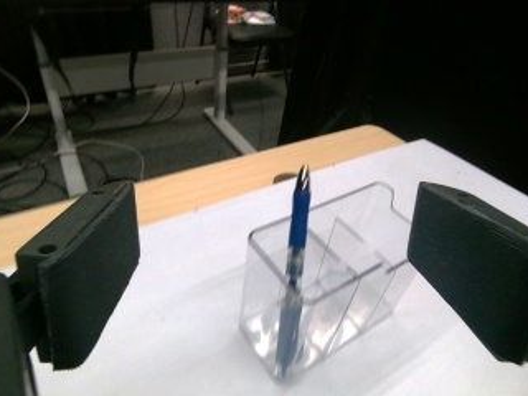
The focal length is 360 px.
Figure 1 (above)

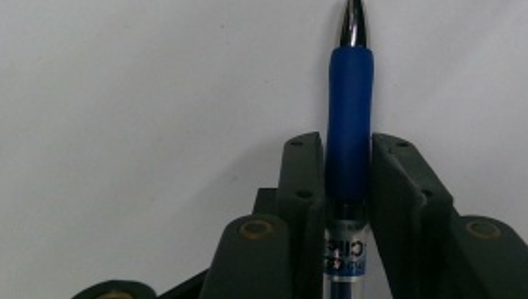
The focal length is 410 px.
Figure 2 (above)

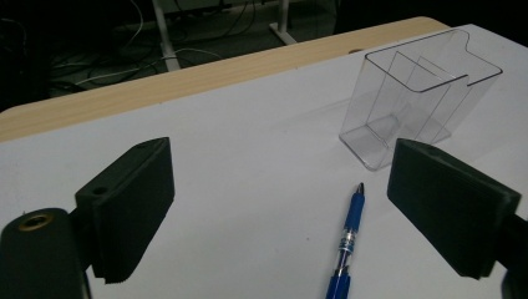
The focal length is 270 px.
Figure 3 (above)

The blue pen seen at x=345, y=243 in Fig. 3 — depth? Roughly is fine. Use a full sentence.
The image puts the blue pen seen at x=345, y=243 in Fig. 3 at a depth of 22 centimetres.
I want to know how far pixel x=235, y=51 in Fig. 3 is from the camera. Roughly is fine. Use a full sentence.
From the look of it, pixel x=235, y=51 in Fig. 3 is 167 centimetres from the camera.
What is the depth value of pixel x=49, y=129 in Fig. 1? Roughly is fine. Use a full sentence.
The estimated depth of pixel x=49, y=129 in Fig. 1 from the camera is 166 centimetres.
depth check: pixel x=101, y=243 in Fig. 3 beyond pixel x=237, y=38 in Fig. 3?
No.
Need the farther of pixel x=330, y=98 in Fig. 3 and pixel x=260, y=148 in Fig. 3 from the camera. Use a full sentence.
From the camera's viewpoint, the farther of pixel x=330, y=98 in Fig. 3 and pixel x=260, y=148 in Fig. 3 is pixel x=330, y=98 in Fig. 3.
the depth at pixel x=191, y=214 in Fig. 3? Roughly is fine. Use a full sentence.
The depth at pixel x=191, y=214 in Fig. 3 is 24 centimetres.
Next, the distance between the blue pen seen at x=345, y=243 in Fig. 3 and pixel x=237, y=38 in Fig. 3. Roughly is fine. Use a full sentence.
A straight line from the blue pen seen at x=345, y=243 in Fig. 3 to pixel x=237, y=38 in Fig. 3 would be 177 centimetres long.
